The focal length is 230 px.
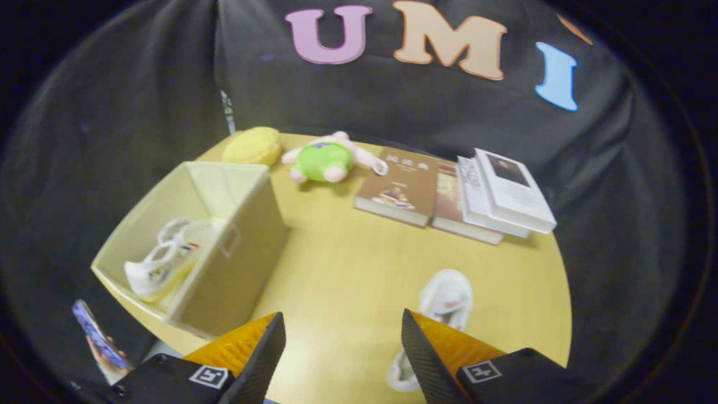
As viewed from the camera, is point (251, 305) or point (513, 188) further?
point (513, 188)

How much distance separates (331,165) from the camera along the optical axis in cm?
51.2

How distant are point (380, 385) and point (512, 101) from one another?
3.168 ft

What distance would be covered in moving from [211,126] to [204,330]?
41.51 inches

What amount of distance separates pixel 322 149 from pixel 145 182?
0.709m

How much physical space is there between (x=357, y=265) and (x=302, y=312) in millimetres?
139

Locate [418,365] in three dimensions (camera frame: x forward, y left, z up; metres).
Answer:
(0.088, -0.033, -0.093)

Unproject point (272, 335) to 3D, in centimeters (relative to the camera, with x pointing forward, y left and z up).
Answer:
(10.0, 4.6, -8.1)

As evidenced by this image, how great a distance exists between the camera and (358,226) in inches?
19.26

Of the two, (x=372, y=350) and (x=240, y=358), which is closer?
(x=240, y=358)

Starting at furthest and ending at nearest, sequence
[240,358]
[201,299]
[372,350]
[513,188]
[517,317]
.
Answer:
[513,188]
[517,317]
[372,350]
[201,299]
[240,358]

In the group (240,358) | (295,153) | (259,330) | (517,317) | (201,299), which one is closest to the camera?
(240,358)

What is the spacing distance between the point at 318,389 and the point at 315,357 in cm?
5.8

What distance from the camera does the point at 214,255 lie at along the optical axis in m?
0.220

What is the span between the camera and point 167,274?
23.7cm

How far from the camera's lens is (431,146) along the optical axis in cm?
86.8

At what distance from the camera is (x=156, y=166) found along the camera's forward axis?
0.648 m

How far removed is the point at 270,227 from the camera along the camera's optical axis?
372 millimetres

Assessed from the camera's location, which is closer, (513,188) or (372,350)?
(372,350)

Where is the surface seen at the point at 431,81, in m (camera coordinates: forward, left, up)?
(0.698, -0.258, 0.491)

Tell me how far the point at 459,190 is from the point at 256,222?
47.5 centimetres

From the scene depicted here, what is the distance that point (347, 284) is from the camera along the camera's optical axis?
0.372 m

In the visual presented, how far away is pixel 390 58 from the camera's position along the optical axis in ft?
2.226
